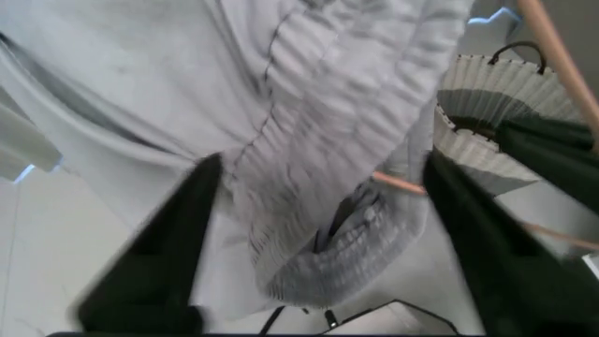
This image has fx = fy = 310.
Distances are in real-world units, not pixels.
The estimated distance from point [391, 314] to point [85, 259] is 1.2 metres.
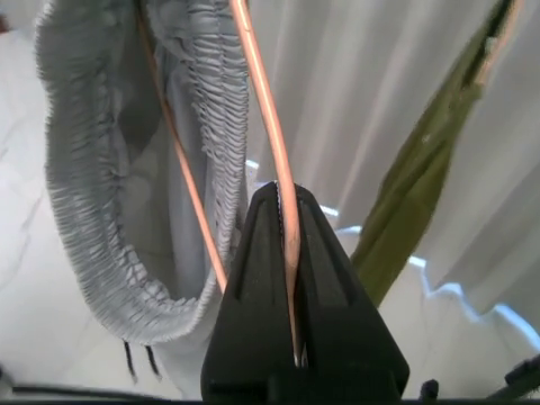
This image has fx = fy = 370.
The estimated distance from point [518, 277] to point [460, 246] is 0.2 metres.
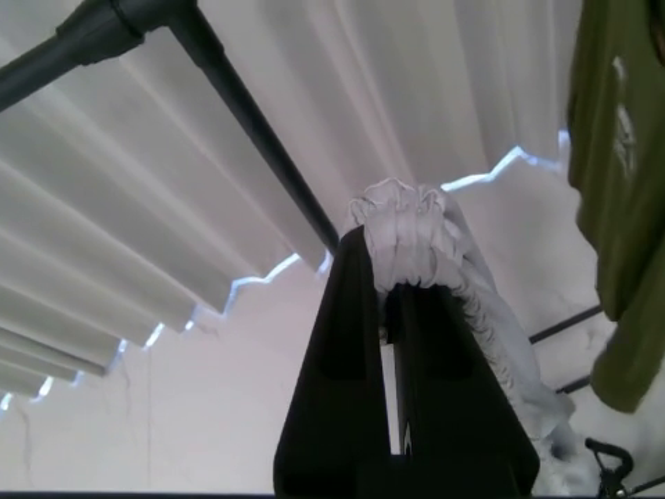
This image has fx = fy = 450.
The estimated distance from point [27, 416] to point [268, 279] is 1.1 metres.
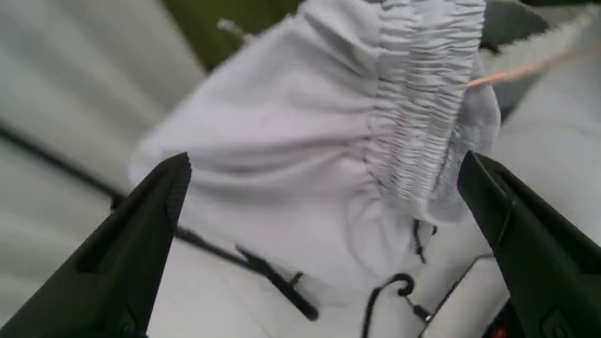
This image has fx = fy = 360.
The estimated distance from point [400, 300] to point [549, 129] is 0.8 metres.
